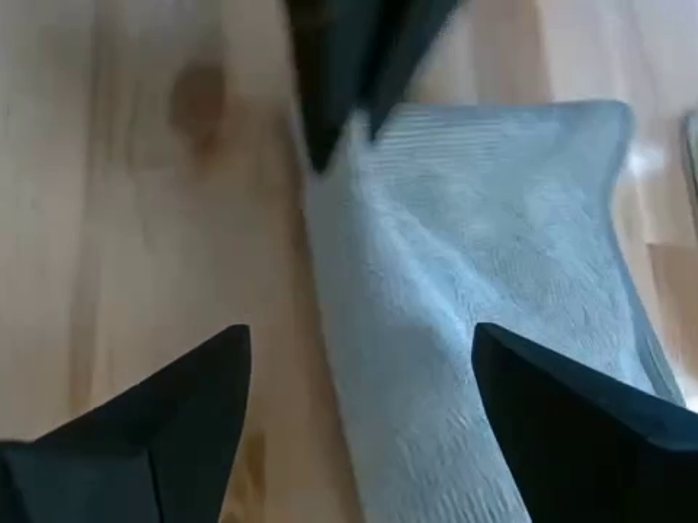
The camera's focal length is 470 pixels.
how far away is the surface at (512,124) from the surface at (374,481)
around 14.4 cm

Please compute the straight-line distance between the surface at (546,218) and the surface at (620,249).
around 4.2 cm

How far into the scene is the surface at (452,228), counting from the camera?
around 17.3 cm

